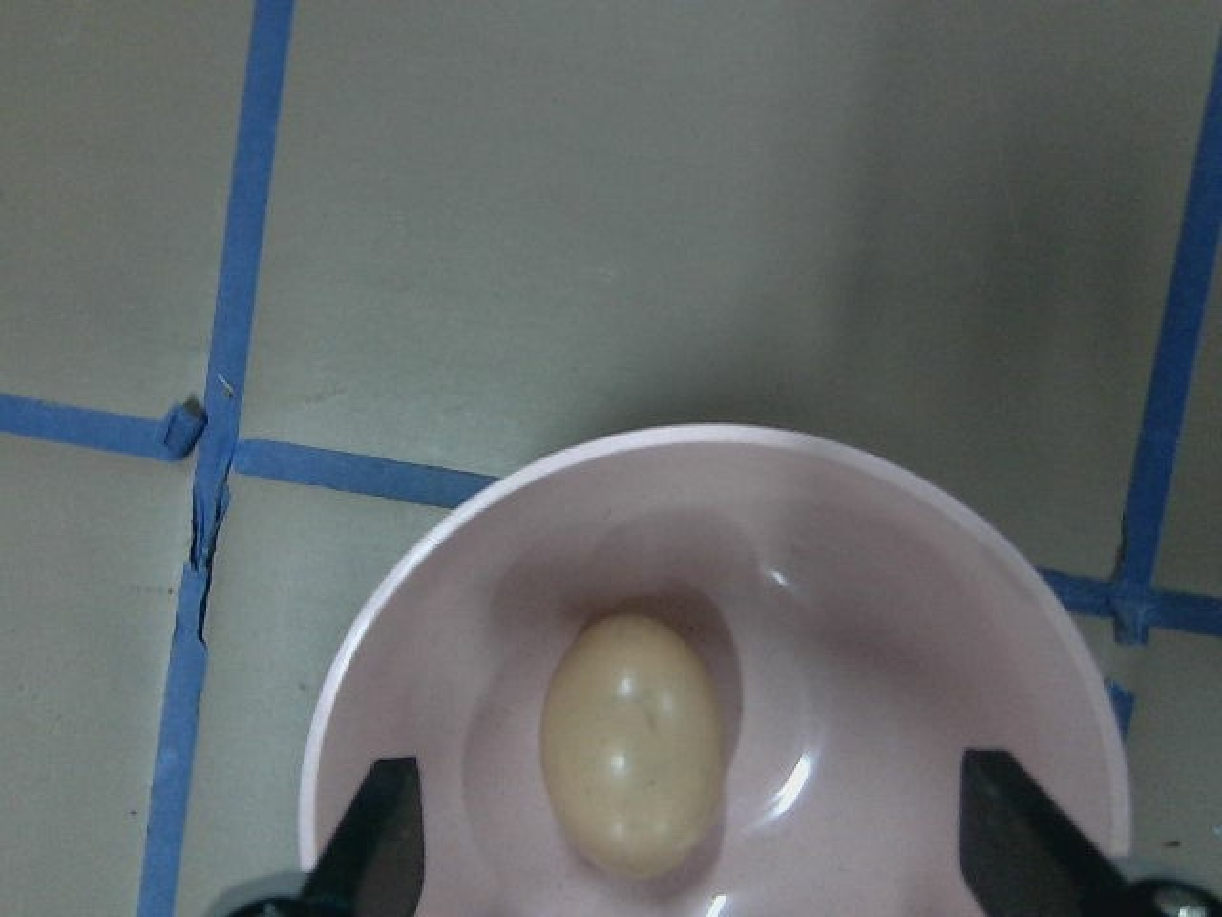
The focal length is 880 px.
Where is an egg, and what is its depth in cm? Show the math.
Pixel: (631, 730)
Edge pixels: (632, 614), (632, 875)
Size in pixels = 875 − 614 = 261 px
Physical size ≈ 5.6 cm
Distance = focal length × physical size / size in pixels = 880 × 5.6 / 261 = 18.9 cm
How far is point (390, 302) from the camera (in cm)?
22.4
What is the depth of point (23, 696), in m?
0.233
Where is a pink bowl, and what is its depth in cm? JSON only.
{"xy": [875, 635], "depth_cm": 20.5}
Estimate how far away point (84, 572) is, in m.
0.231
